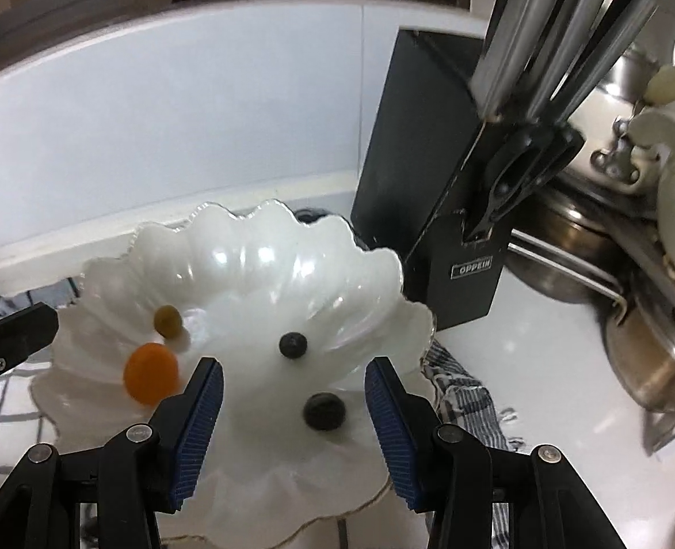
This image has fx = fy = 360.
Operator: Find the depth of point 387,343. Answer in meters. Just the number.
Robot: 0.249
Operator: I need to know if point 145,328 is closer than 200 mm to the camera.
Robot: No
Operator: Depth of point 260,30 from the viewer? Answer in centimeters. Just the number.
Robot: 25.6
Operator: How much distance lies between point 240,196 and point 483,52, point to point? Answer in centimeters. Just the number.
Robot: 28.6
